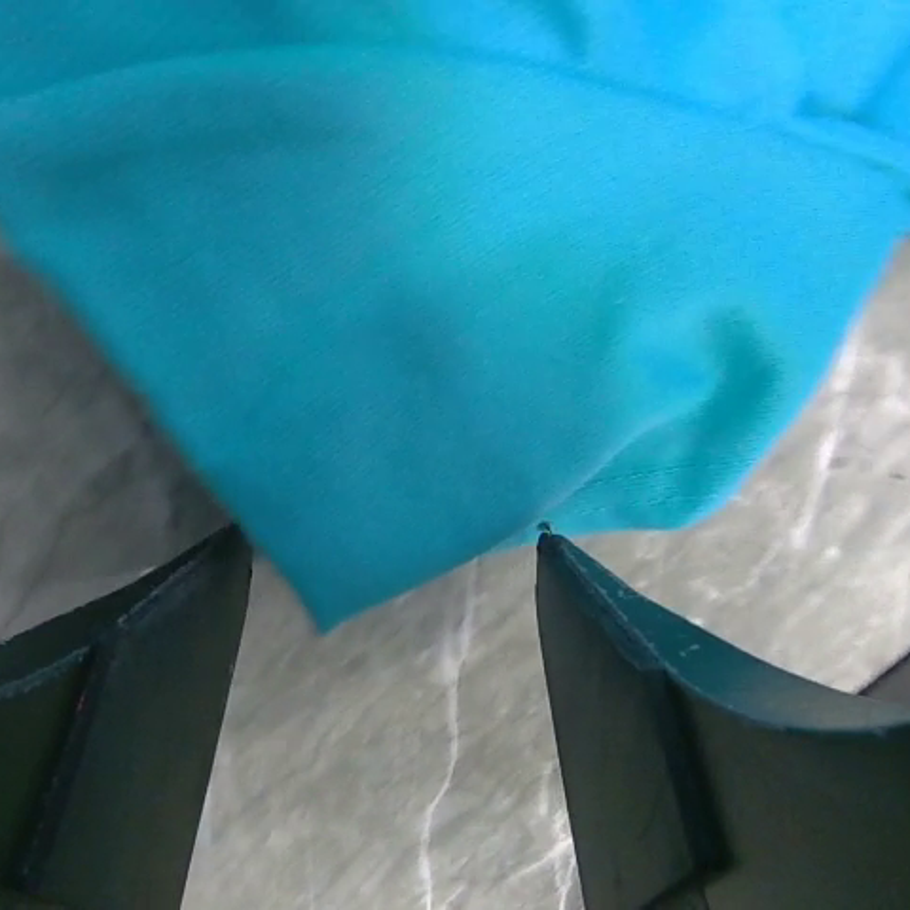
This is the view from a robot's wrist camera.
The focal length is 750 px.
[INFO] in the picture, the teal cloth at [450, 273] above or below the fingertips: above
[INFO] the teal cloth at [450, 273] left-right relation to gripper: right
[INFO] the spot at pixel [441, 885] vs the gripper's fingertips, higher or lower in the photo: lower
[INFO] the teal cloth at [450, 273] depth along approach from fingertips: 21mm
